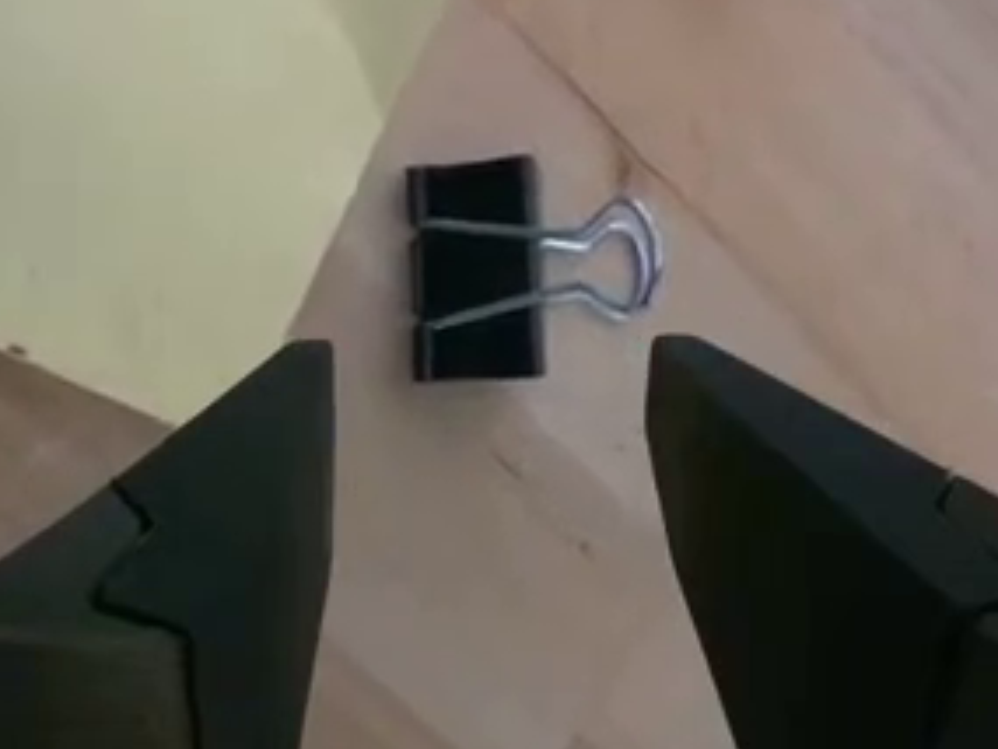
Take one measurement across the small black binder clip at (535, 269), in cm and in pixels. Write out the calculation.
Real size ≈ 3.1 cm
Edge pixels: (531, 158), (540, 372)
Apparent size = √((540 - 531)² + (372 - 158)²) = 214 px
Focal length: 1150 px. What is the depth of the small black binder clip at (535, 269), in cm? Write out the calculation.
Depth = focal length · real size / apparent size = 1150 · 3.1 / 214 = 16.7 cm
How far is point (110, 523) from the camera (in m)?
0.07
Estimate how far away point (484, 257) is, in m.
0.17
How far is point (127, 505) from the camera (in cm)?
7.1
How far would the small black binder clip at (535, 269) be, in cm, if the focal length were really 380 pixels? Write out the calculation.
Depth = focal length · real size / apparent size = 380 · 3.1 / 214 = 5.5 cm
